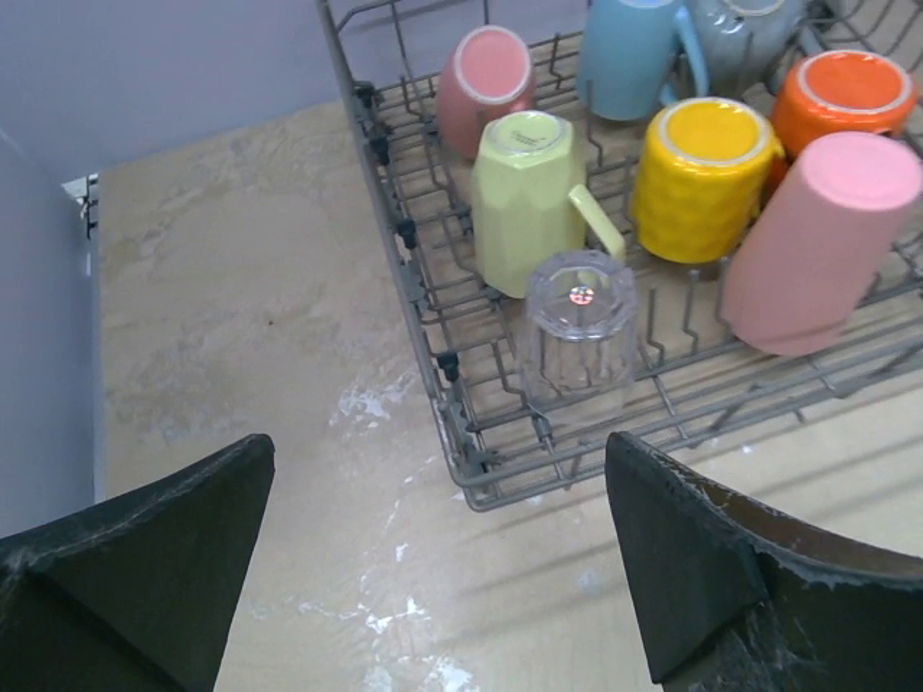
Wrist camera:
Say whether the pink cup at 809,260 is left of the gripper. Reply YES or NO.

NO

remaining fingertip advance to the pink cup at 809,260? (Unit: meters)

0.174 m

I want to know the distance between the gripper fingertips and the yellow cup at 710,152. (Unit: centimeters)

31.3 cm

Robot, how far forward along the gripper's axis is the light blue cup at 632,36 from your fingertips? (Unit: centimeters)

38.4 cm

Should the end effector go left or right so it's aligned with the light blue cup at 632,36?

Right

